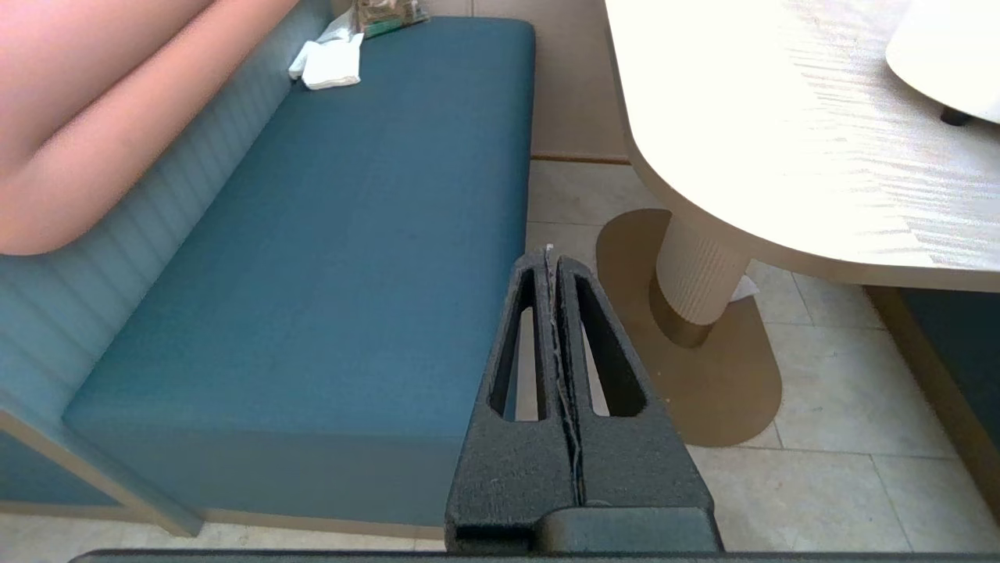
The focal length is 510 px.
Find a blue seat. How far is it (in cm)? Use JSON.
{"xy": [352, 235], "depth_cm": 74.8}
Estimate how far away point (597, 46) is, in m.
1.420
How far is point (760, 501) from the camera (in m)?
0.991
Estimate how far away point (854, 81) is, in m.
0.511
